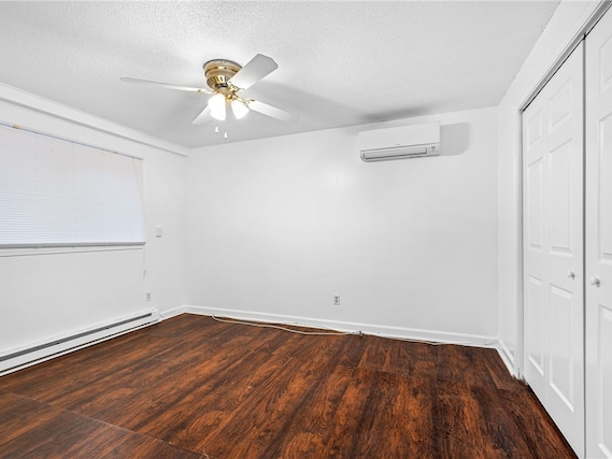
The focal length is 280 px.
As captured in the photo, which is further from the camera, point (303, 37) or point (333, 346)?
point (333, 346)

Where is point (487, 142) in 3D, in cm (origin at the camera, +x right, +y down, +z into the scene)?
(178, -85, 266)

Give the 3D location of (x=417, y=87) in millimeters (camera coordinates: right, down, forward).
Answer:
(933, -1181, 2281)

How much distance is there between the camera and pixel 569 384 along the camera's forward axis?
1385 mm

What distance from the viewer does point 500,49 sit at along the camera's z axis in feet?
5.78

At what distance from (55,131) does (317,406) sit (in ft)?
11.0

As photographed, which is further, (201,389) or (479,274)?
(479,274)

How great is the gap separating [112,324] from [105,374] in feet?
3.21

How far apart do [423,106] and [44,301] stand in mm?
3992

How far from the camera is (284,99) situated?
250 cm

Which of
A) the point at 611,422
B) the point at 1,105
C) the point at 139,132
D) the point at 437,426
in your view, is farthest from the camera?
the point at 139,132

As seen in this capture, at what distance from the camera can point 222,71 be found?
190 cm

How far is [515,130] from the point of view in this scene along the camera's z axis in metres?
2.07

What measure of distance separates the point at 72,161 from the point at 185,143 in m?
1.30

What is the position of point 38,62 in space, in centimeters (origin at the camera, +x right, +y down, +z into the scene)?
(-184, -115, 197)

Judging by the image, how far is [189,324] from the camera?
3.57m

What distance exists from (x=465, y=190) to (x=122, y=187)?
12.5 feet

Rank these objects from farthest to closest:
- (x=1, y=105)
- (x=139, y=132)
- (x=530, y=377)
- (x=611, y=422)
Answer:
(x=139, y=132) → (x=1, y=105) → (x=530, y=377) → (x=611, y=422)

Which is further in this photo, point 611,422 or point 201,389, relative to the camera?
point 201,389

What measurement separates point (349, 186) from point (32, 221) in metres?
3.03

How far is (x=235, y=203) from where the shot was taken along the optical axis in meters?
3.78

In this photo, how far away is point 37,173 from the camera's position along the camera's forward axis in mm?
2603

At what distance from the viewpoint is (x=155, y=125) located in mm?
3164
